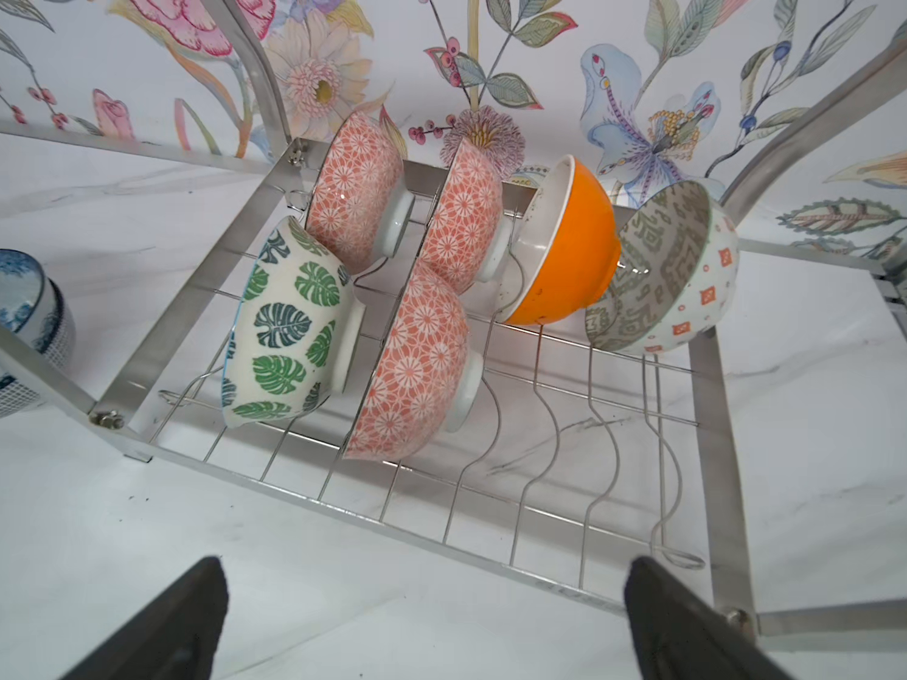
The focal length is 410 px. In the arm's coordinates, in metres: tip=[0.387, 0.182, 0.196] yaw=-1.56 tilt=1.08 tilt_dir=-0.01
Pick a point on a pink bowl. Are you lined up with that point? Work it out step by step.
Pink bowl: at (423, 386)
Spot straight below the gripper: (416, 631)
Error right in the picture: about 0.000 m
Error up in the picture: about 0.085 m
Picture right, in the arm's axes = (cos(yaw), sin(yaw)) = (cos(-1.56), sin(-1.56)) = (0.011, -1.000)
Picture up, in the arm's axes = (-sin(yaw), cos(yaw)) = (1.000, 0.011)
Move = error right * picture right + error up * picture up = 0.000 * (0.011, -1.000) + 0.085 * (1.000, 0.011) = (0.085, 0.001) m
Target = tip + move = (0.387, 0.182) + (0.085, 0.001) = (0.472, 0.183) m
Distance to move = sqrt(0.085^2 + 0.001^2) = 0.085 m
Lined up (within 0.02 m)? 0.085 >= 0.02, so no
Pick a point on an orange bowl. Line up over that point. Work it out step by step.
Orange bowl: at (566, 249)
Spot straight below the gripper: (416, 631)
Error right in the picture: about 0.084 m
Error up in the picture: about 0.173 m
Picture right, in the arm's axes = (cos(yaw), sin(yaw)) = (cos(-1.56), sin(-1.56)) = (0.011, -1.000)
Picture up, in the arm's axes = (-sin(yaw), cos(yaw)) = (1.000, 0.011)
Move = error right * picture right + error up * picture up = 0.084 * (0.011, -1.000) + 0.173 * (1.000, 0.011) = (0.174, -0.082) m
Target = tip + move = (0.387, 0.182) + (0.174, -0.082) = (0.561, 0.100) m
Distance to move = sqrt(0.174^2 + (-0.082)^2) = 0.192 m
Lined up before moving (within 0.02 m)? 0.192 >= 0.02, so no
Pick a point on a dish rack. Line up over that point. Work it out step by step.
Dish rack: at (549, 492)
Spot straight below the gripper: (416, 631)
Error right in the picture: about 0.093 m
Error up in the picture: about 0.077 m
Picture right, in the arm's axes = (cos(yaw), sin(yaw)) = (cos(-1.56), sin(-1.56)) = (0.011, -1.000)
Picture up, in the arm's axes = (-sin(yaw), cos(yaw)) = (1.000, 0.011)
Move = error right * picture right + error up * picture up = 0.093 * (0.011, -1.000) + 0.077 * (1.000, 0.011) = (0.078, -0.092) m
Target = tip + move = (0.387, 0.182) + (0.078, -0.092) = (0.465, 0.090) m
Distance to move = sqrt(0.078^2 + (-0.092)^2) = 0.121 m
Lined up before moving (within 0.02 m)? 0.121 >= 0.02, so no
